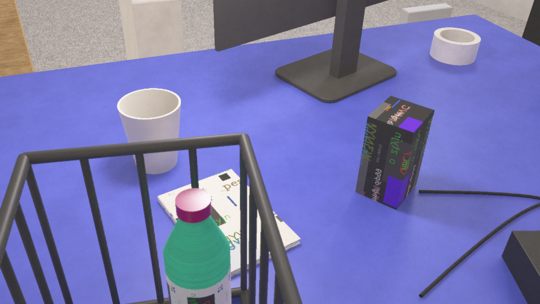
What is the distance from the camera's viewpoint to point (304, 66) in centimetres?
106.5

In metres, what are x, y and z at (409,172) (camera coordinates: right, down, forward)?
(0.192, 0.028, 0.694)

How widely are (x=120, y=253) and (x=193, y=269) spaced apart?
23.5 cm

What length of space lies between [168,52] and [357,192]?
3.878ft

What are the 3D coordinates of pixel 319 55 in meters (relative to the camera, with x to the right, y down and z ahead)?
(0.108, -0.213, 1.112)

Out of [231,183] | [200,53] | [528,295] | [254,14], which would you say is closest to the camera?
[528,295]

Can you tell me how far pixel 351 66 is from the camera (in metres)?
1.03

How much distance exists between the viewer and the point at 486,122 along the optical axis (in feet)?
3.01

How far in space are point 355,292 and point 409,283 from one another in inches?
2.67

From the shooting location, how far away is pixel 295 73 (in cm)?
103.6

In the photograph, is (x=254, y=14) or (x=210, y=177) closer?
(x=210, y=177)

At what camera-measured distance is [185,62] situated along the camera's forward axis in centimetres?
108.6

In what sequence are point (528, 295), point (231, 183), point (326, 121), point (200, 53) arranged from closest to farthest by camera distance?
point (528, 295) → point (231, 183) → point (326, 121) → point (200, 53)

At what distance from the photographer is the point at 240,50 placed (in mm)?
1143

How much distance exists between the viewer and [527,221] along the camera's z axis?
701 mm

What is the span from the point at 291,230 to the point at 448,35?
0.74 meters

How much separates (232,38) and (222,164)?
0.21 m

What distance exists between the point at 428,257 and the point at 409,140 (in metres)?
0.15

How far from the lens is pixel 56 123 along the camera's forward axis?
2.857ft

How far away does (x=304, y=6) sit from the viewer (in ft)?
2.95

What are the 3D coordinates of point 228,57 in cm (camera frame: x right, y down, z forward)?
(-9.1, -21.0, 111.5)
